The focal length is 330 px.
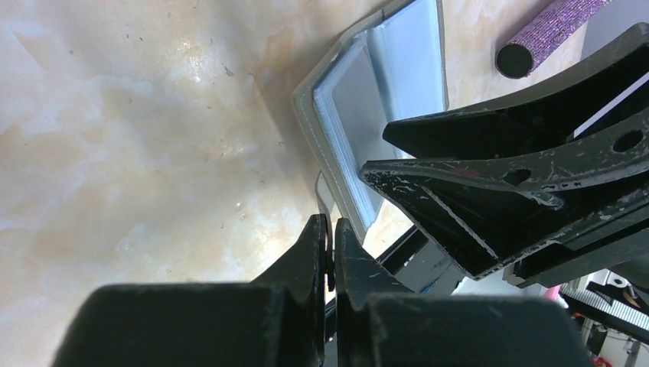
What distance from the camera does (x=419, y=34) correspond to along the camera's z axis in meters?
0.221

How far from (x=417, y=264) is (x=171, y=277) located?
24.2 centimetres

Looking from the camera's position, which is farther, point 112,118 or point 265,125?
point 265,125

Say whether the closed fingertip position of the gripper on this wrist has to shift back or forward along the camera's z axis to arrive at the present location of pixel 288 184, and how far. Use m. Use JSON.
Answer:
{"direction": "forward", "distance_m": 0.041}

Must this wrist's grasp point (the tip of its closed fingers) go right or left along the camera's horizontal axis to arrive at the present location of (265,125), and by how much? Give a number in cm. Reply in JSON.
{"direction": "left", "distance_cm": 3.3}

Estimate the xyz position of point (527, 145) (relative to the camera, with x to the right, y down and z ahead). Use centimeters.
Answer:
(9.7, -1.9, 16.0)

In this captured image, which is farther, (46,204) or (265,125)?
(265,125)

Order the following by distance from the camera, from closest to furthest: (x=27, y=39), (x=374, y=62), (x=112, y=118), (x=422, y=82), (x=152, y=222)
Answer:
(x=27, y=39)
(x=112, y=118)
(x=152, y=222)
(x=374, y=62)
(x=422, y=82)

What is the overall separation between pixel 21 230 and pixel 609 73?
22.5 cm

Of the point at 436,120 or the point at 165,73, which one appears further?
the point at 436,120

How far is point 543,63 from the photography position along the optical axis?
420 mm

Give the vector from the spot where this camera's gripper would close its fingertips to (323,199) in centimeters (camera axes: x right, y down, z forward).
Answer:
(-0.4, -0.9, 6.4)

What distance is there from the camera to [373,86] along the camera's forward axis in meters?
0.199

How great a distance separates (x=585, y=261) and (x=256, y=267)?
15.7 centimetres

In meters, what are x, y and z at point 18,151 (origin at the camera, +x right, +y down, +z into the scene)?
(-0.103, -0.011, 0.108)

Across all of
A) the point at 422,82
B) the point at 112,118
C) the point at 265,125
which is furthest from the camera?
the point at 422,82

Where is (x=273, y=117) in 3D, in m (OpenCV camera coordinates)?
(-0.029, -0.034, 0.171)

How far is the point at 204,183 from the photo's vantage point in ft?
0.510

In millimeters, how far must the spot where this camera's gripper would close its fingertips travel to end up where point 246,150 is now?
58

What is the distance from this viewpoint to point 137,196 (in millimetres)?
137

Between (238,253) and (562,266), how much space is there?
15.2cm

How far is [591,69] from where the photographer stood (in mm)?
133

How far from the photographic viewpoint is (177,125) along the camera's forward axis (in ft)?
0.459

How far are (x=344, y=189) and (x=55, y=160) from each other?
123 mm

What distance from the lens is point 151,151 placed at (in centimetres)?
13.5

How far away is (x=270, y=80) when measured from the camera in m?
0.164

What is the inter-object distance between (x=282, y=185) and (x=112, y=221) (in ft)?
0.275
